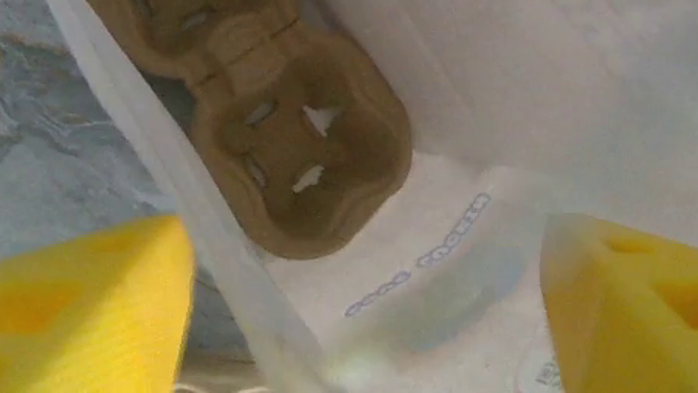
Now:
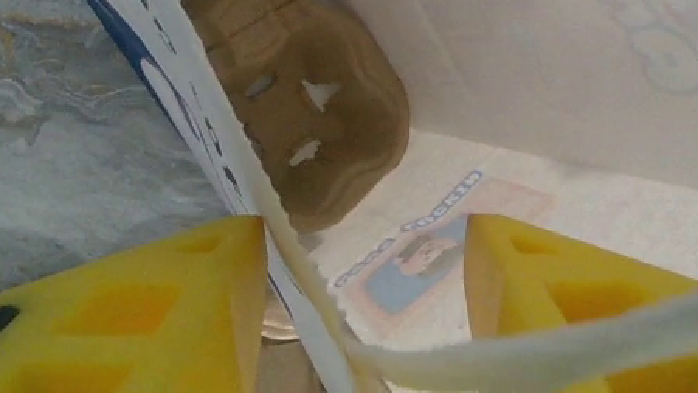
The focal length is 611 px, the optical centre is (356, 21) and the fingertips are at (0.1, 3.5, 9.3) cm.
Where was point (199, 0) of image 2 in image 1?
[197, 30]
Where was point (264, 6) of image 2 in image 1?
[261, 34]
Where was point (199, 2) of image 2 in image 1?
[197, 31]
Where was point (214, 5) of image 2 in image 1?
[212, 34]
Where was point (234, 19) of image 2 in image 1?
[232, 47]
